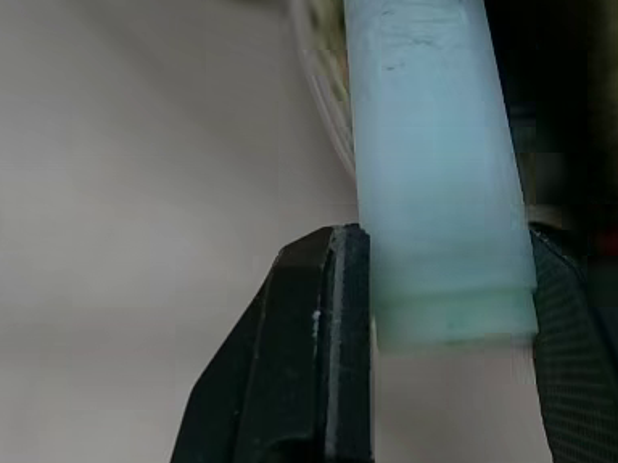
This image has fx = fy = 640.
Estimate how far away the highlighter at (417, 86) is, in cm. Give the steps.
Real span ≈ 2.4 cm
Edges: (349, 96), (497, 75)
Apparent span = √((497 - 349)² + (96 - 75)²) = 149 px
Depth = focal length · real span / apparent span = 640 · 2.4 / 149 = 10.3 cm
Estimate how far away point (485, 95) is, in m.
0.098
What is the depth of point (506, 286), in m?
0.084
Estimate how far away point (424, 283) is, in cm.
8.5
